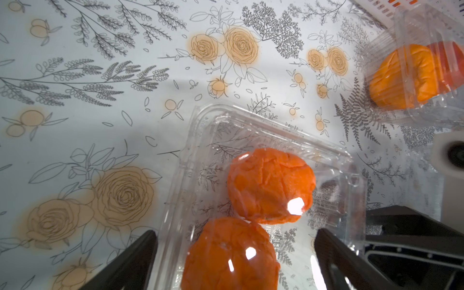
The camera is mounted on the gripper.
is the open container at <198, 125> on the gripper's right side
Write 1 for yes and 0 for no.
0
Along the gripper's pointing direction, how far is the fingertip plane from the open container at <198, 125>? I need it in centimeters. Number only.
8.0
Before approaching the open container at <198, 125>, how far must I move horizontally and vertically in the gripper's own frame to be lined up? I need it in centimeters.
3.3 left, 3.5 up
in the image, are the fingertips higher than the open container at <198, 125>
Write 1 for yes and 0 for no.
0
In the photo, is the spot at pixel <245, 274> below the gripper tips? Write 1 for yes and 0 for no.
1
